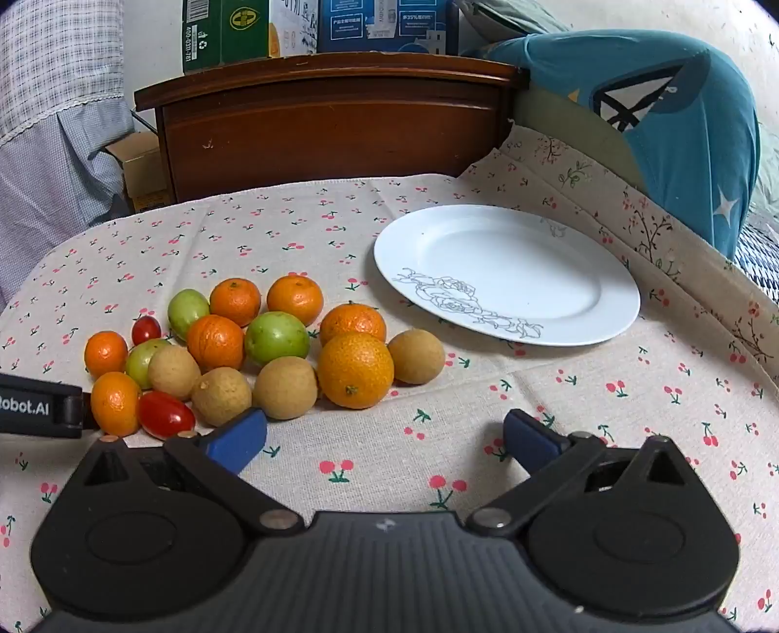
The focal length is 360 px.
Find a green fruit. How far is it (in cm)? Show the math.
Position in the image: (274, 335)
Endpoints: (244, 341), (306, 332)
Size in pixels = sqrt((306 - 244)**2 + (341 - 332)**2) = 63 px
Actual size ~ 3.1 cm
Depth = focal length * actual size / size in pixels = 360 * 3.1 / 63 = 17.7 cm
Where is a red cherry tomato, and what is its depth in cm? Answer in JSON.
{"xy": [163, 416], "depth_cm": 13.2}
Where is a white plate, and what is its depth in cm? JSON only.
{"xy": [504, 273], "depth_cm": 25.3}
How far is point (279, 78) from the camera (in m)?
0.324
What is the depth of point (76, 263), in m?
0.274
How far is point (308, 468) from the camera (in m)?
0.135
